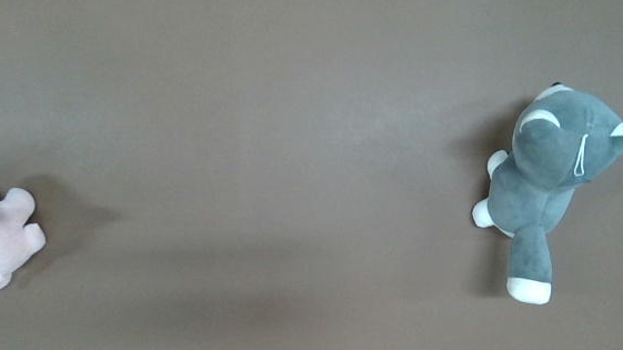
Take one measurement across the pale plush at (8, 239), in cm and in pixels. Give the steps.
Actual span ≈ 13.2 cm
Edge pixels: (8, 190), (8, 281)
Apparent span = 281 − 190 = 91 px
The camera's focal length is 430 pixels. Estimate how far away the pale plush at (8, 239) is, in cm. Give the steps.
Depth = focal length × actual span ÷ apparent span = 430 × 13.2 ÷ 91 = 62.4 cm
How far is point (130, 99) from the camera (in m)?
0.606
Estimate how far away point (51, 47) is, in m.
0.596
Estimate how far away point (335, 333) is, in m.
0.655
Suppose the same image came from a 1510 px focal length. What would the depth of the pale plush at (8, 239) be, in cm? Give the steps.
Depth = focal length × actual span ÷ apparent span = 1510 × 13.2 ÷ 91 = 219.0 cm
